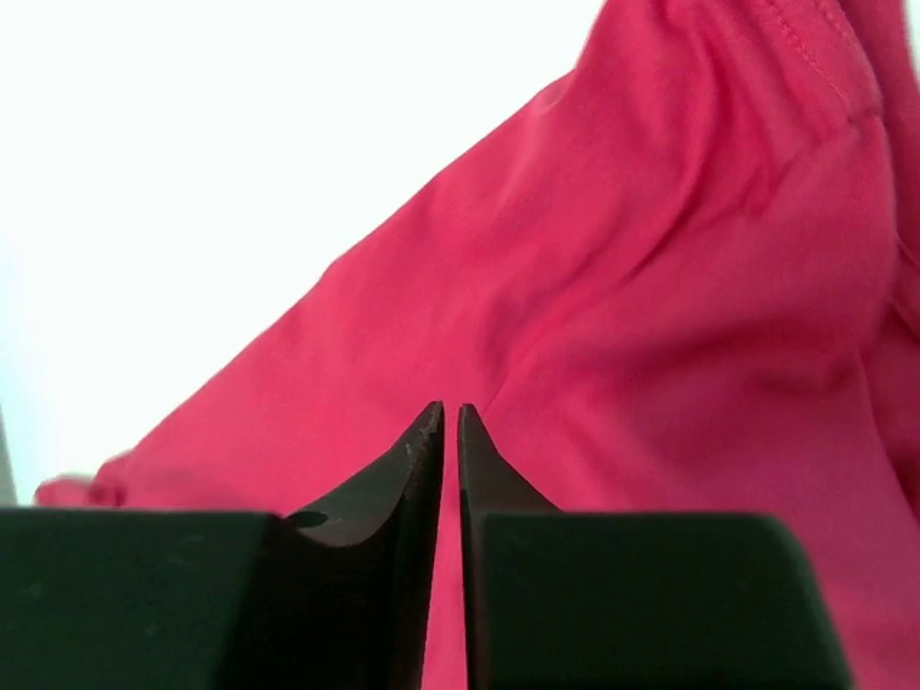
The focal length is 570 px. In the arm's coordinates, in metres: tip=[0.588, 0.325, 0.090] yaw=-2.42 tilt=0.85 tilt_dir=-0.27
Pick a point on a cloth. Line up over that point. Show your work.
Cloth: at (663, 273)
Spot straight below the gripper: (540, 372)
Gap right in the picture ≈ 0.039 m
Gap up in the picture ≈ 0.035 m
Picture right, in the arm's axes = (cos(yaw), sin(yaw)) = (cos(-2.42), sin(-2.42)) = (-0.751, -0.661)
Picture up, in the arm's axes = (-sin(yaw), cos(yaw)) = (0.661, -0.751)
Move = gap right × picture right + gap up × picture up = 0.039 × (-0.751, -0.661) + 0.035 × (0.661, -0.751) = (-0.006, -0.052) m
Goal = tip + move = (0.588, 0.325) + (-0.006, -0.052) = (0.582, 0.273) m
Length of the move = √((-0.006)² + (-0.052)²) = 0.052 m
Already lined up (within 0.02 m)? 0.052 ≥ 0.02, so no
